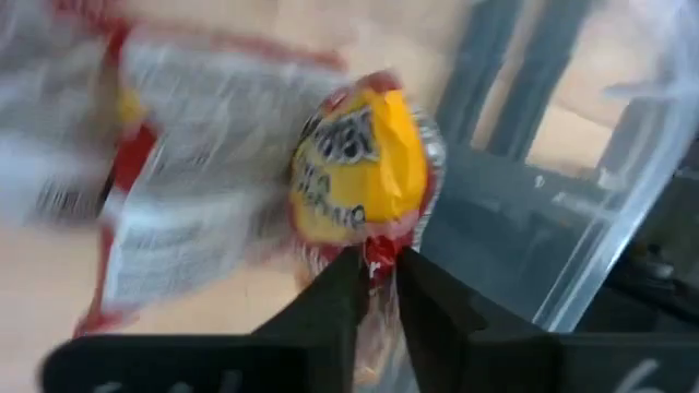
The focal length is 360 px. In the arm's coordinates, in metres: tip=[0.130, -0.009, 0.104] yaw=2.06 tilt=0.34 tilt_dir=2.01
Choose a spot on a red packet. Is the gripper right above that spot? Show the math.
Red packet: pixel (360, 174)
Spot straight below the gripper: (299, 160)
Error right in the image ≈ -0.006 m (as if seen from straight overhead; perspective puts the point's pixel right of the landing spot)
Error up in the image ≈ 0.027 m (as if seen from straight overhead; perspective puts the point's pixel below the landing spot)
Image right, in the arm's axes = (cos(yaw), sin(yaw)) = (cos(2.06), sin(2.06)) = (-0.470, 0.883)
Image up, in the arm's axes = (-sin(yaw), cos(yaw)) = (-0.883, -0.470)
Move = error right × image right + error up × image up = -0.006 × (-0.470, 0.883) + 0.027 × (-0.883, -0.470) = (-0.021, -0.018) m
Target = tip + move = (0.130, -0.009) + (-0.021, -0.018) = (0.109, -0.027) m
Length of the move = √((-0.021)² + (-0.018)²) = 0.028 m
Lined up (within 0.02 m)? 0.028 ≥ 0.02, so no
